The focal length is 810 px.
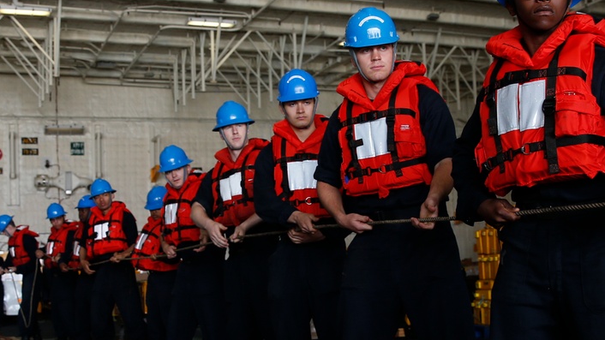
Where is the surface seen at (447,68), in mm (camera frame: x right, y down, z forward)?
(4530, -3180, 25206)

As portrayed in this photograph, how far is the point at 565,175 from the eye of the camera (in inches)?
102

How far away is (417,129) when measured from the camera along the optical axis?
3.95 metres

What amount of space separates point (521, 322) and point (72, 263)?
31.3ft

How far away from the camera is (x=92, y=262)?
34.4 ft

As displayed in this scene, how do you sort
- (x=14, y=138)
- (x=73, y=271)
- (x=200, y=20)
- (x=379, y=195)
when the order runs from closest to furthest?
(x=379, y=195) → (x=73, y=271) → (x=200, y=20) → (x=14, y=138)

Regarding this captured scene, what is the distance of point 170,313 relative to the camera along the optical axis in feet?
24.2

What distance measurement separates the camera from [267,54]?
73.9ft

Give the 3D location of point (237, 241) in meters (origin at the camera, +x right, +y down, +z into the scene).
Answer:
(-0.48, 0.53, 6.10)

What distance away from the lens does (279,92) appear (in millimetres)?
5608

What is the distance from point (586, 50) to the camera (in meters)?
2.64

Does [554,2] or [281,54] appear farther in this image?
[281,54]

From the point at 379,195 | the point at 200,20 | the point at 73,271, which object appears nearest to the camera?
the point at 379,195

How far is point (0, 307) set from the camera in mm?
16065

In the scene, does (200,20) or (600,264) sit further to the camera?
(200,20)

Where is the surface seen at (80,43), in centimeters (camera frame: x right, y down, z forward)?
(-576, -330, 2129)

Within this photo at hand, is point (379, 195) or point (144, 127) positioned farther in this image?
point (144, 127)

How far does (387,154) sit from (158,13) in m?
15.7

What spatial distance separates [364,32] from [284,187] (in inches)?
55.3

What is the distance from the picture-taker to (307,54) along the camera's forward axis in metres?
22.6

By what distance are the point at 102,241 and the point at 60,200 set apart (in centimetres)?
1463

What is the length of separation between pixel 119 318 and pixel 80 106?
9.04 metres

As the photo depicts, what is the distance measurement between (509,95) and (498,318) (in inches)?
30.2
